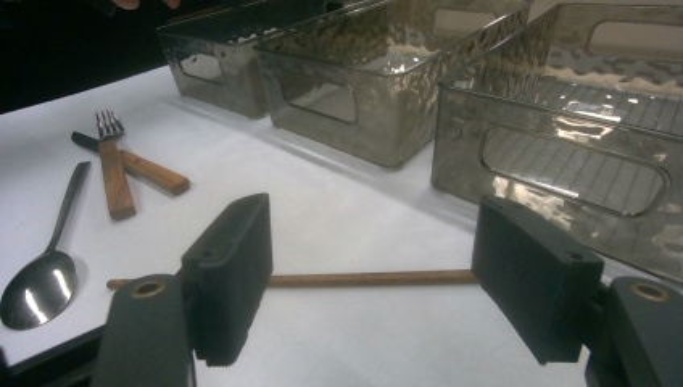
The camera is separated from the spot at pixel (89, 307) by 19.2 cm.
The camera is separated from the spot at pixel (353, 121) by 26.8 cm.
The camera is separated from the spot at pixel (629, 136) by 15.5 cm.
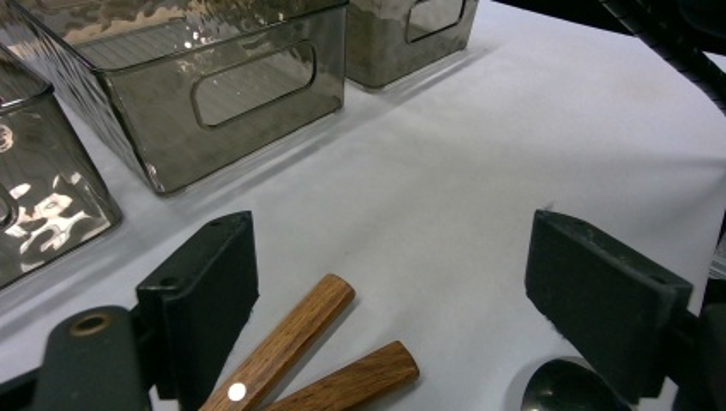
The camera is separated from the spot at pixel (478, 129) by 27.7 cm.
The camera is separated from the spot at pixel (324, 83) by 25.5 cm.
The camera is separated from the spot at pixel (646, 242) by 20.3 cm.
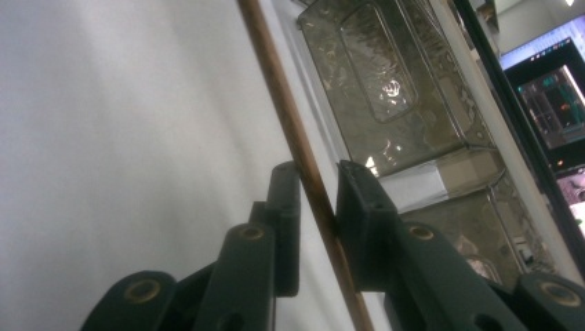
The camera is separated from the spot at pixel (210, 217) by 11.8 cm.
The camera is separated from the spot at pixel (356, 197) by 7.7 cm.
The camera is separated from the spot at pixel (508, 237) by 16.4 cm.
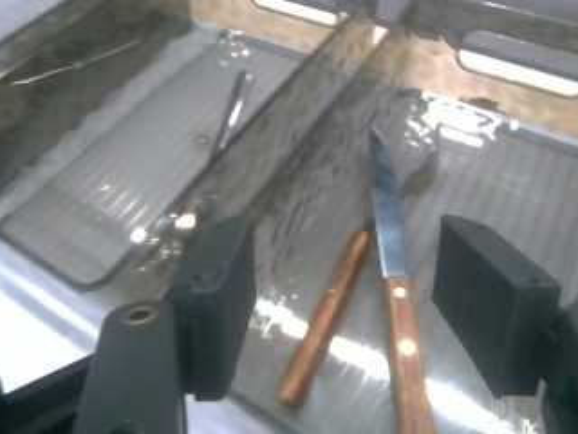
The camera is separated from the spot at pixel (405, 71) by 28.9 cm.
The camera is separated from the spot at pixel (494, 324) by 7.4 cm.
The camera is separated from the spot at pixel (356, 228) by 24.0 cm.
